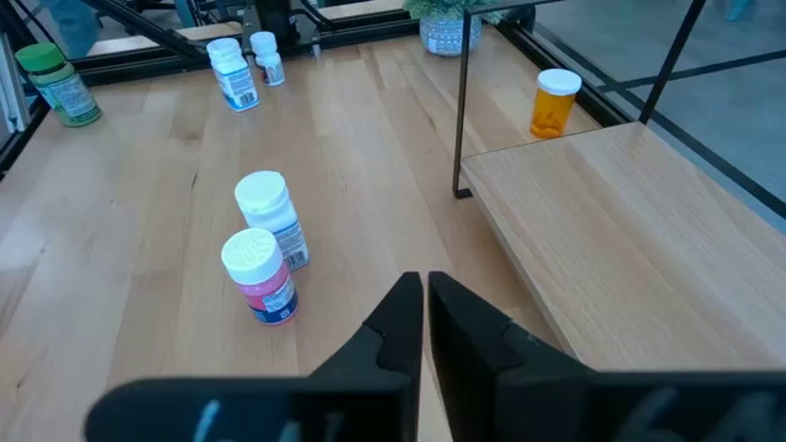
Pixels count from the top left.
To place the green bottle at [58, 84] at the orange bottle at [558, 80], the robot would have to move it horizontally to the right in the image.
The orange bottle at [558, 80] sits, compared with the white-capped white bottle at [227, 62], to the right in the photo.
